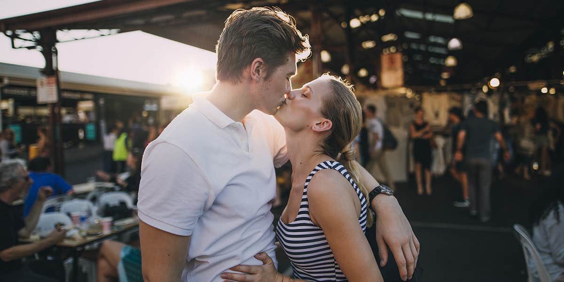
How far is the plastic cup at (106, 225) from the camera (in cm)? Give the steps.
Edges: (106, 217), (106, 234)
Physical span ≈ 18.9 cm
Span in the image = 234 - 217 = 17 px
Focal length ≈ 340 px
Depth = focal length · physical span / span in the image = 340 · 18.9 / 17 = 378.0 cm
